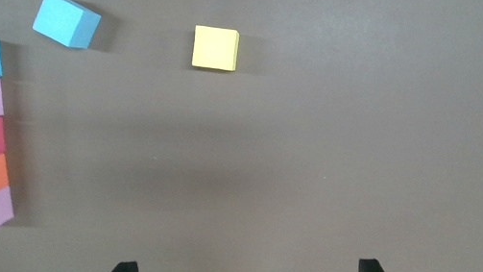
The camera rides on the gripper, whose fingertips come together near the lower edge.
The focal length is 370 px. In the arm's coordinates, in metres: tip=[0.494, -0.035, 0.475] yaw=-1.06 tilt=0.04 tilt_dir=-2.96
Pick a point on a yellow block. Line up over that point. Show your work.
Yellow block: pixel (215, 52)
Going straight down, the gripper lands at: (268, 122)
Error right in the image ≈ -0.078 m
Error up in the image ≈ 0.115 m
Image right, in the arm's axes = (cos(yaw), sin(yaw)) = (cos(-1.06), sin(-1.06)) = (0.489, -0.872)
Image up, in the arm's axes = (-sin(yaw), cos(yaw)) = (0.872, 0.489)
Move = error right × image right + error up × image up = -0.078 × (0.489, -0.872) + 0.115 × (0.872, 0.489) = (0.062, 0.124) m
New position = tip + move = (0.494, -0.035) + (0.062, 0.124) = (0.556, 0.089) m
Distance to move = √(0.062² + 0.124²) = 0.139 m
Lined up before moving (within 0.02 m)? 0.139 ≥ 0.02, so no
